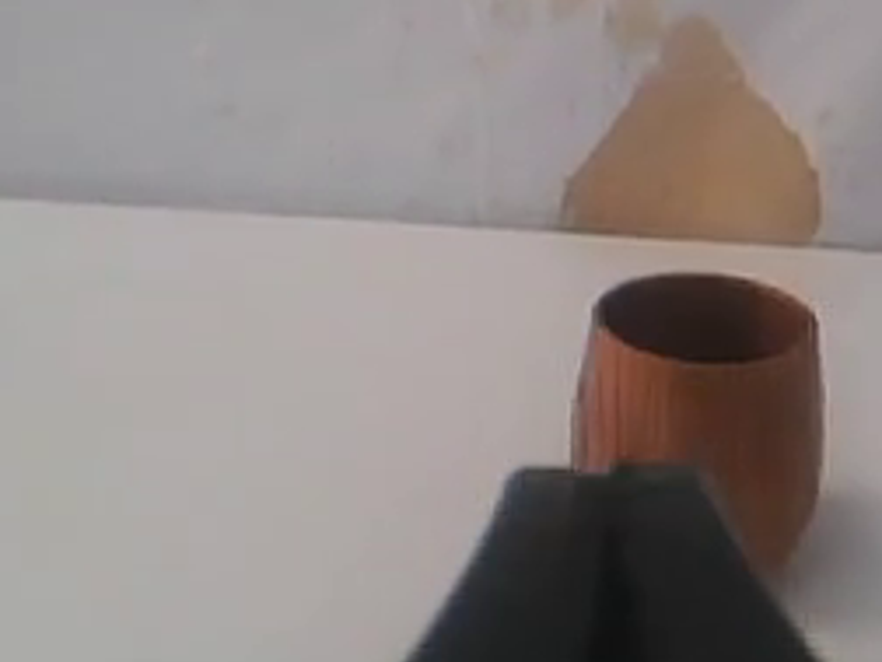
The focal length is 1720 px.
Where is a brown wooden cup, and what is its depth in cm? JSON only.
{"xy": [701, 369], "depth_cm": 47.3}
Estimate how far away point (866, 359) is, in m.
0.64
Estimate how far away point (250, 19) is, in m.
0.69
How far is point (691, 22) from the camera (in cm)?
69.3
